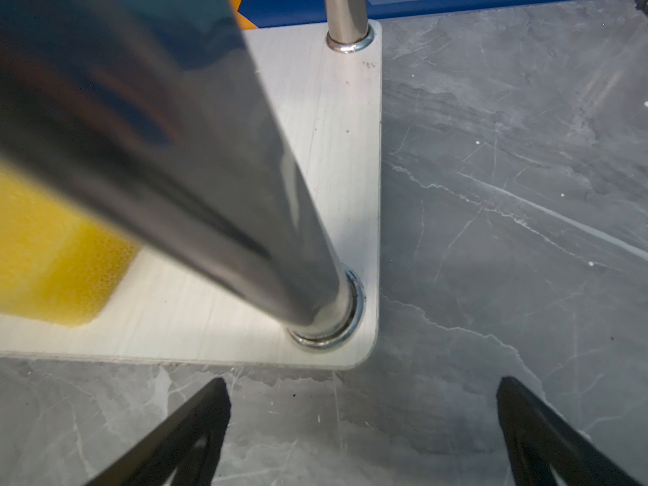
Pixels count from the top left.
the slightly turned yellow sponge left-right relation to gripper	Left
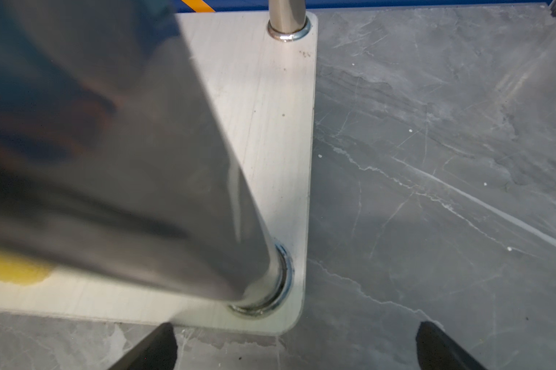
the slightly turned yellow sponge left-right relation to gripper	Left
